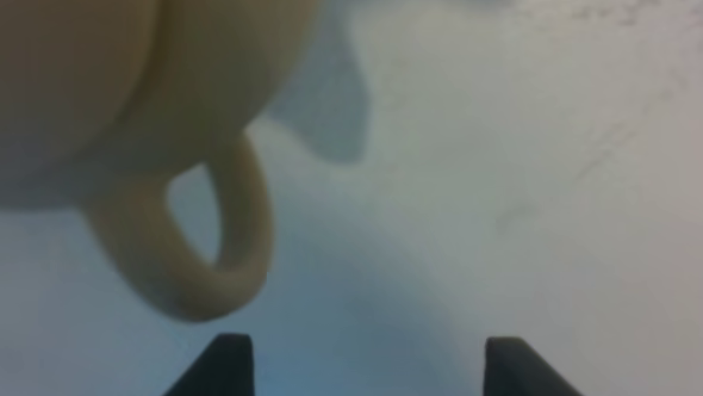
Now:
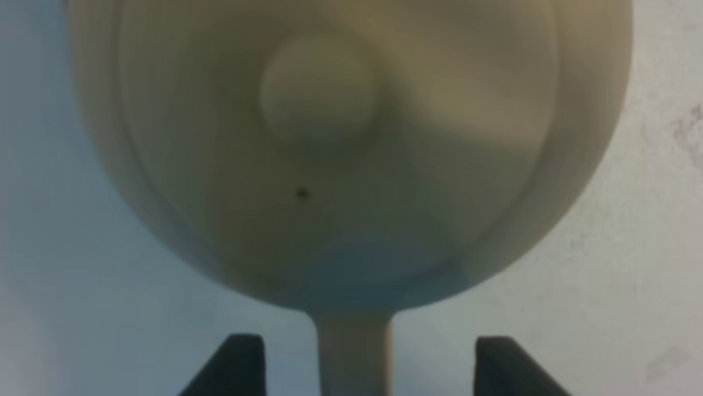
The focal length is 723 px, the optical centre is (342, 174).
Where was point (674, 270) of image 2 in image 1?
[512, 125]
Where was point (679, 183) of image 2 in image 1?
[502, 30]
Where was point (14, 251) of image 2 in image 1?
out of view
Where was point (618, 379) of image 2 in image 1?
[475, 243]
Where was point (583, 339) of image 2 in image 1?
[431, 208]
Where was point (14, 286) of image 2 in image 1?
out of view
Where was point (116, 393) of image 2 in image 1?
out of view
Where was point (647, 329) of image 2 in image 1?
[495, 190]
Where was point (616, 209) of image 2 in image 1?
[439, 67]
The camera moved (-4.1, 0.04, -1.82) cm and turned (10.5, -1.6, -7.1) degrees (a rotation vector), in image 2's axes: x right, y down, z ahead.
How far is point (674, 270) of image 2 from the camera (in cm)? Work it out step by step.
In image 1: (512, 125)
Lens distortion: small
Corrected for the turn = (512, 125) rotated by (-10.5, 1.6, 7.1) degrees = (531, 281)
Shift in x = 531 - 674 = -143 px
Pixels from centre = 531 - 342 = 189 px
Depth = (focal length × move right - pixels from centre × move ahead) / shift = (723 × (-4.1) - 189 × (-1.82)) / (-143) = (-2964.3 - (-343.98)) / (-143) = -2620.32 / (-143) = 18.3 cm
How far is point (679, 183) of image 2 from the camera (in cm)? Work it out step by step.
In image 1: (502, 30)
Lens distortion: small
Corrected for the turn = (502, 30) rotated by (-10.5, 1.6, 7.1) degrees = (529, 185)
Shift in x = 529 - 679 = -150 px
Pixels from centre = 529 - 342 = 187 px
Depth = (focal length × move right - pixels from centre × move ahead) / shift = (723 × (-4.1) - 187 × (-1.82)) / (-150) = (-2964.3 - (-340.34)) / (-150) = -2623.96 / (-150) = 17.5 cm
